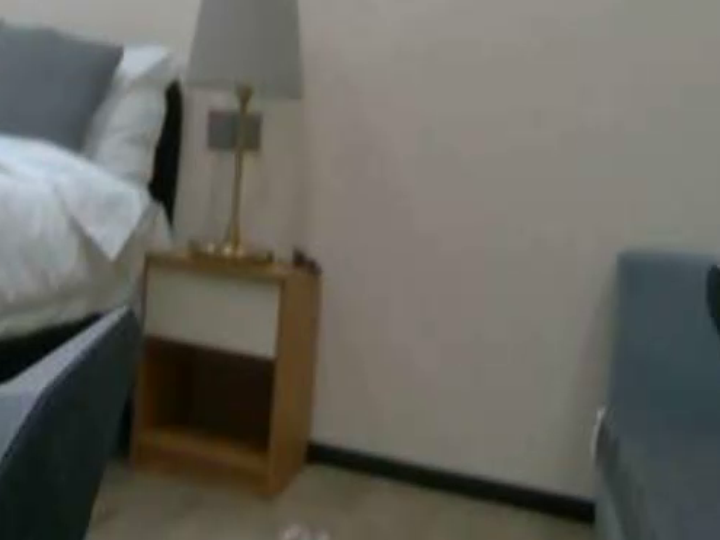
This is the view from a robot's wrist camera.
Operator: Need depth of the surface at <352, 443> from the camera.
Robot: Its depth is about 212 centimetres.
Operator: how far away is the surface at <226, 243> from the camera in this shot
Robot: 194 centimetres.
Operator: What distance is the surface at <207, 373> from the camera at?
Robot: I'd say 210 centimetres.
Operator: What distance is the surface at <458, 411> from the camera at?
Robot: Roughly 205 centimetres.
